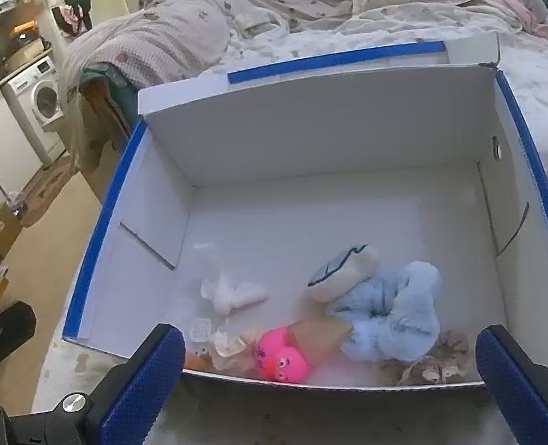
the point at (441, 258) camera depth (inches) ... 10.8
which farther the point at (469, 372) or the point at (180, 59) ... point at (180, 59)
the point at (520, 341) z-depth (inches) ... 7.8
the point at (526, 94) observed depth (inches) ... 18.7
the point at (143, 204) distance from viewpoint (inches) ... 12.8
